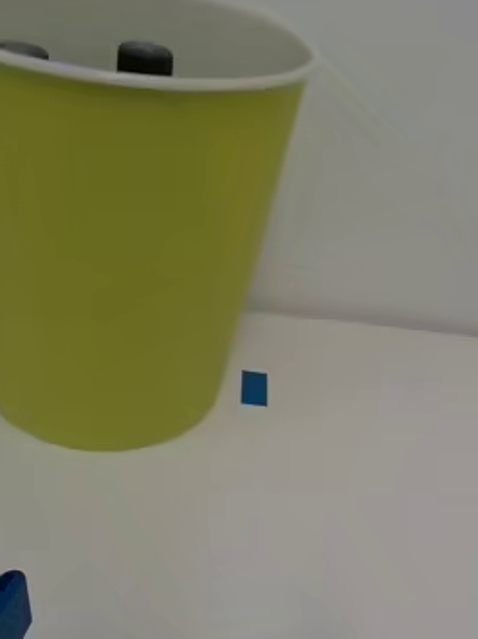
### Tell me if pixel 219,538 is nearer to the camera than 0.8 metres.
yes

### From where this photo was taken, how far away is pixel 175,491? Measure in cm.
41.4 centimetres

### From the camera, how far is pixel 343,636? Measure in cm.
34.6 centimetres

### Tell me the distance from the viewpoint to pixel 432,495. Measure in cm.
44.1 centimetres

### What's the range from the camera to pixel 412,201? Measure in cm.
54.5 centimetres

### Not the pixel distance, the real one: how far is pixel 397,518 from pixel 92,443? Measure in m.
0.190 metres

